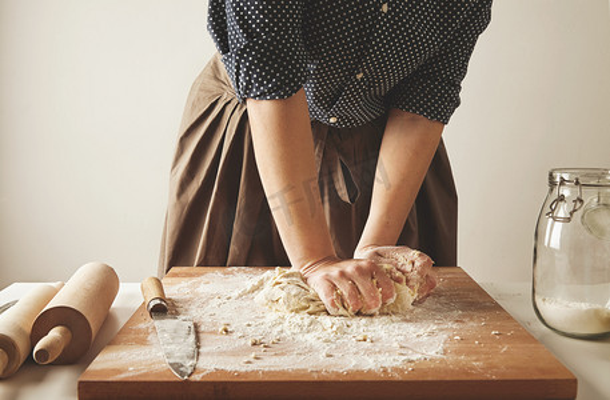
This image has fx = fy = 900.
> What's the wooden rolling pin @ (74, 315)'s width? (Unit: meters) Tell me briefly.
Roughly 0.066 meters.
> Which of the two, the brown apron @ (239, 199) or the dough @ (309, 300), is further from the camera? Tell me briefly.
The brown apron, I'd say.
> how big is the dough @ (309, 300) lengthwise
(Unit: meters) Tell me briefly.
Around 0.218 meters, longest side.
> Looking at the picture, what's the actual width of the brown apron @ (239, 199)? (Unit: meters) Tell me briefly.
About 0.486 meters.
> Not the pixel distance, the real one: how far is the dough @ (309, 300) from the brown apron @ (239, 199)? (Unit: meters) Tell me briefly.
Roughly 0.354 meters in a straight line.
